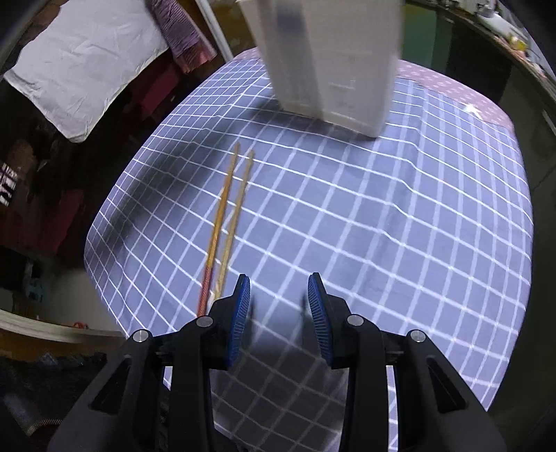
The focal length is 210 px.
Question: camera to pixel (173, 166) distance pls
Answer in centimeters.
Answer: I'd say 25.8 centimeters.

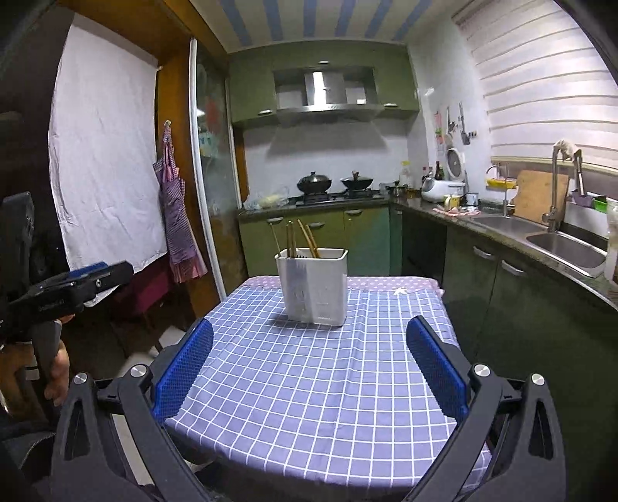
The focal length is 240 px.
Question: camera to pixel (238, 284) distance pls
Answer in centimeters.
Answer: I'd say 188.2 centimeters.

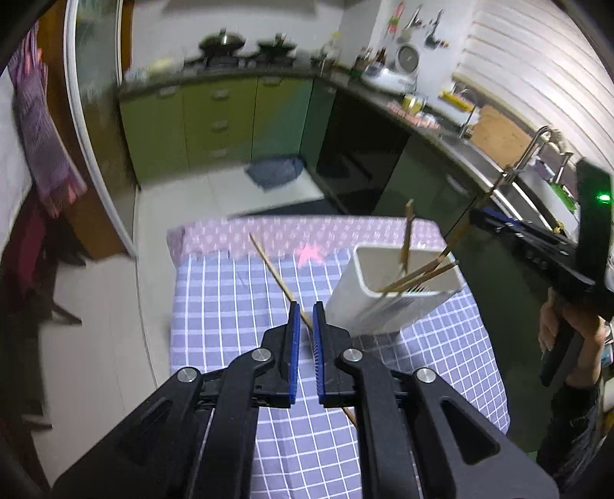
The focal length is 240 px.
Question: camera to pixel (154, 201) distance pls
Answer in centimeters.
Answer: I'd say 138.4 centimeters.

